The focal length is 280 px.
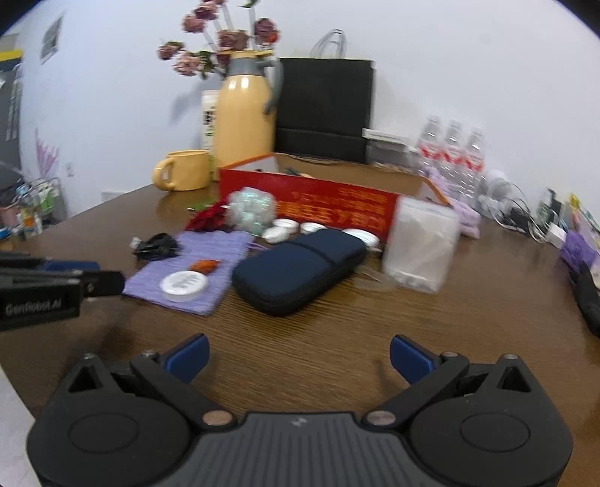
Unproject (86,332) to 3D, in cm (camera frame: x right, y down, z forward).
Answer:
(-17.1, 5.0, 17.1)

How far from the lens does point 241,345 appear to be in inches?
7.31

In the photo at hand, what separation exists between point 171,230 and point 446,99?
0.718m

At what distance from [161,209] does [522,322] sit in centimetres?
53.5

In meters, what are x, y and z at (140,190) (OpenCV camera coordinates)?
(-0.360, -0.181, 0.537)

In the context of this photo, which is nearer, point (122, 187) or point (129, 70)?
point (129, 70)

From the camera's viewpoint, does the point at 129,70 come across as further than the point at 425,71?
Yes

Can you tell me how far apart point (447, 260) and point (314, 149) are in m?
0.505

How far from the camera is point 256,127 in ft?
1.736

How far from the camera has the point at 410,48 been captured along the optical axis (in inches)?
20.51

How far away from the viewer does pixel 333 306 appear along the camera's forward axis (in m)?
0.233

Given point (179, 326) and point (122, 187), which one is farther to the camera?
point (122, 187)

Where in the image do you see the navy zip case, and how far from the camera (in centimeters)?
(300, 270), 22.8 centimeters

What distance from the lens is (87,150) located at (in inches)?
40.54

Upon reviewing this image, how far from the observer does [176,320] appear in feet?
0.652

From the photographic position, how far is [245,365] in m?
0.171

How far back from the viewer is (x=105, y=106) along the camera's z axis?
2.893ft

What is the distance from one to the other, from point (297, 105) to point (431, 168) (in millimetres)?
359
